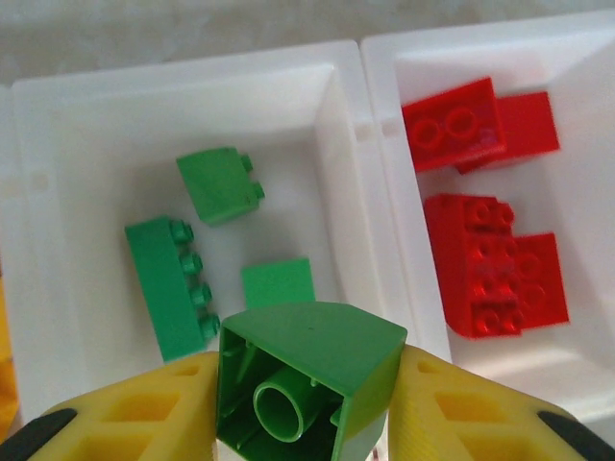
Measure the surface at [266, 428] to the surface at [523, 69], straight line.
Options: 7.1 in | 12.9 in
7.1 in
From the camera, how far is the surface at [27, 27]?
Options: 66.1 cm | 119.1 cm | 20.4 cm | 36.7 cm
20.4 cm
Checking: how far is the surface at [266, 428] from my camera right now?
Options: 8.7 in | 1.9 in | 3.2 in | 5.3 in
3.2 in
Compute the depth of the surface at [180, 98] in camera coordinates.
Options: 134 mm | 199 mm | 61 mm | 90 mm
134 mm
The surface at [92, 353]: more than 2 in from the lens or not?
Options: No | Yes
Yes
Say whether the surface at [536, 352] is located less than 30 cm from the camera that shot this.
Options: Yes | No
Yes
